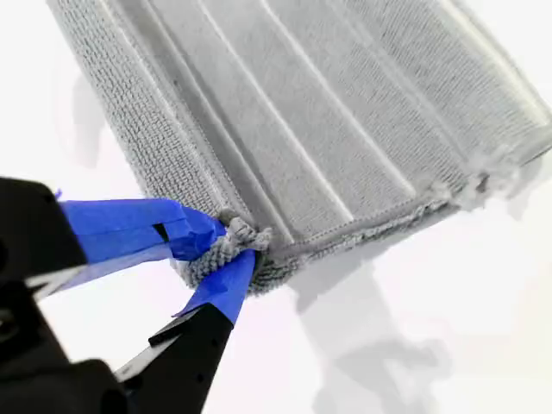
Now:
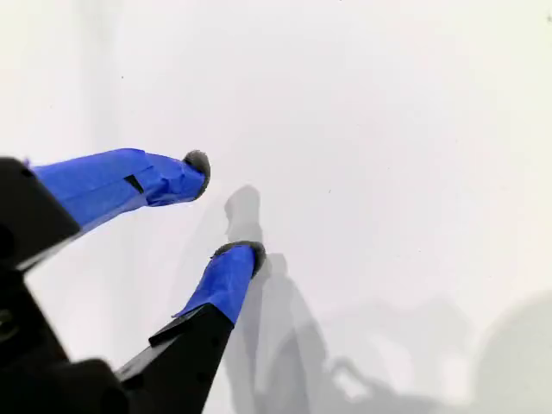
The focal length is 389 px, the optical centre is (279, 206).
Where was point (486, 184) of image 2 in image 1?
out of view
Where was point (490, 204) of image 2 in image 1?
out of view
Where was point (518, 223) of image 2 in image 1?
out of view
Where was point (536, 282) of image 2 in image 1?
out of view
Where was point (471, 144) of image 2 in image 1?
out of view
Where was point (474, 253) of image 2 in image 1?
out of view
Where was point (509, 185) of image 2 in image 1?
out of view
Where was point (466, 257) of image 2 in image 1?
out of view
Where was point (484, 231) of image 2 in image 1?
out of view
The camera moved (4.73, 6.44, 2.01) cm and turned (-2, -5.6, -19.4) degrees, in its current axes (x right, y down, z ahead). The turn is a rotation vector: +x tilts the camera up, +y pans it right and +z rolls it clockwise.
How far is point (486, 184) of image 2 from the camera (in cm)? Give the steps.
Same point in image 1: out of view, so can't triangulate
Depth ≈ 10.8 cm
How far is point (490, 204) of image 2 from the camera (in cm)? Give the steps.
Same point in image 1: out of view, so can't triangulate
Depth ≈ 10.7 cm
